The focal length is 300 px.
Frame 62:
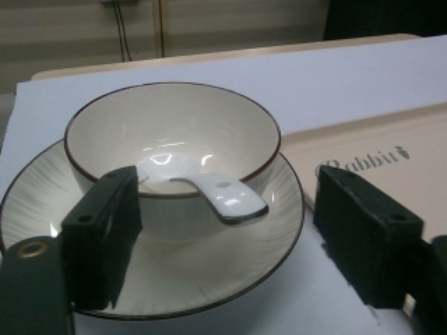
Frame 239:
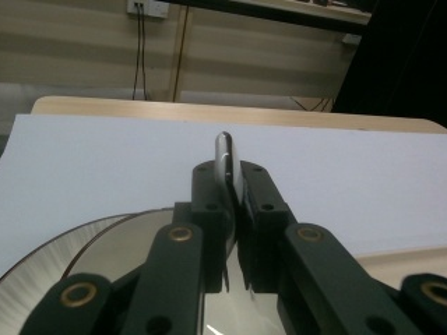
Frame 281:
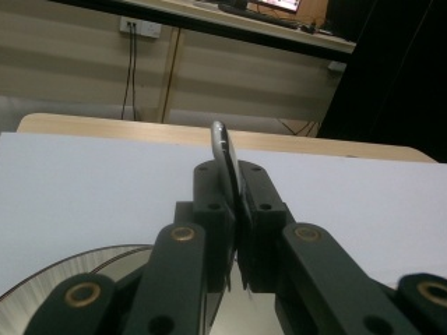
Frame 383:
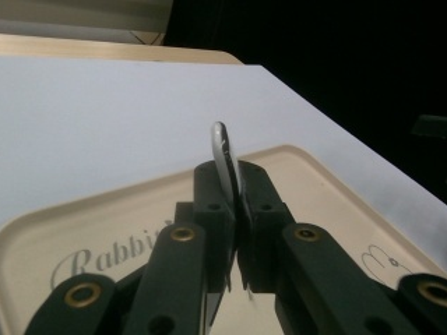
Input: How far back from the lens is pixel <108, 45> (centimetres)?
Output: Estimated at 49.3 cm.
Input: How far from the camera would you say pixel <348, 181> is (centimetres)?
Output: That's 44.3 cm.
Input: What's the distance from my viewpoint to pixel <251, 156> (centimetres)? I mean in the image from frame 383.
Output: Somewhere near 37.0 cm.
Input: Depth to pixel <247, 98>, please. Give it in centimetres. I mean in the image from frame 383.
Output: 51.4 cm from the camera.
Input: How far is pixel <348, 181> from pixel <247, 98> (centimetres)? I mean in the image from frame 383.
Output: The distance is about 20.5 cm.
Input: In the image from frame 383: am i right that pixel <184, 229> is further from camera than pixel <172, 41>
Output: No
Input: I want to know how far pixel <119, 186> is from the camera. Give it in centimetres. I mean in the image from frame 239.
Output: It's 27.3 cm away.
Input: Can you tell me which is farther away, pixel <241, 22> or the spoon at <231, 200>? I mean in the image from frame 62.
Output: Pixel <241, 22>, it's more distant.
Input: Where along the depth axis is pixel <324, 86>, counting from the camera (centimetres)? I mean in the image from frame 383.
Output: Roughly 108.5 cm.
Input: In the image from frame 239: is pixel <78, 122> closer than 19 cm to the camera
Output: No
